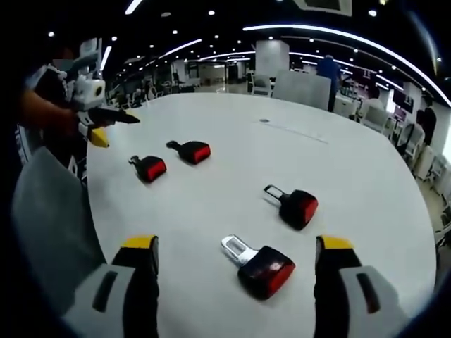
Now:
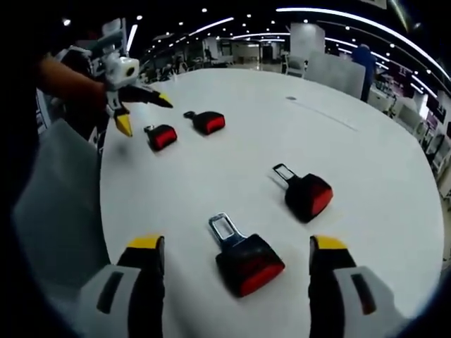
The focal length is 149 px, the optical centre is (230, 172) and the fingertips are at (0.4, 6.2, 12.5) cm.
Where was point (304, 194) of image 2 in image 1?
[295, 208]
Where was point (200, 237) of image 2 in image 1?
[215, 258]
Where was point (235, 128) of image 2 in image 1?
[219, 155]
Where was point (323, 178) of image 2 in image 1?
[307, 191]
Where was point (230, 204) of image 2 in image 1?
[233, 225]
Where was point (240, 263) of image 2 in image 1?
[259, 270]
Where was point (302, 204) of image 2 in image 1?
[295, 216]
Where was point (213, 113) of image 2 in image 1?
[197, 142]
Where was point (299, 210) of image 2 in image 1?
[293, 221]
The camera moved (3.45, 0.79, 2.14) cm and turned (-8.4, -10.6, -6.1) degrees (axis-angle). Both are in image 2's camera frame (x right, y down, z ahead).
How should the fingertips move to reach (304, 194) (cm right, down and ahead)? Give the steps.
Match in image 1: (295, 208)
Lens distortion: small
Corrected for the turn = (295, 208) rotated by (8.4, 10.6, 6.1) degrees = (325, 197)
Disparity in x = 325 - 304 = 21 px
Pixels from centre = 325 - 230 = 95 px
Depth = (focal length · move right - pixels from centre · move ahead) / disparity = (149 · 3.45 - 95 · 2.14) / 21 = (514.05 - 203.3) / 21 = 310.75 / 21 = 14.8 cm
Right of the camera ≈ 8.1 cm
Down from the camera ≈ 2.4 cm
Offset = (right, down, depth) - fingertips = (8.1, 2.4, 14.8) - (0.4, 6.2, 12.5) = (7.7, -3.8, 2.3) cm
If I closed now, would that point be between the fingertips? no
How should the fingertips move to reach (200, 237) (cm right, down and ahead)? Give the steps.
Match in image 1: (215, 258)
Lens distortion: significant, but it mostly cancels in the depth
Corrected for the turn = (215, 258) rotated by (8.4, 10.6, 6.1) degrees = (235, 230)
Disparity in x = 235 - 200 = 35 px
Pixels from centre = 235 - 230 = 5 px
Depth = (focal length · move right - pixels from centre · move ahead) / disparity = (149 · 3.45 - 5 · 2.14) / 35 = (514.05 - 10.7) / 35 = 503.35 / 35 = 14.4 cm
Right of the camera ≈ -3.1 cm
Down from the camera ≈ 6.9 cm
Offset = (right, down, depth) - fingertips = (-3.1, 6.9, 14.4) - (0.4, 6.2, 12.5) = (-3.5, 0.7, 1.9) cm
If I closed now, would that point be between the fingertips? no
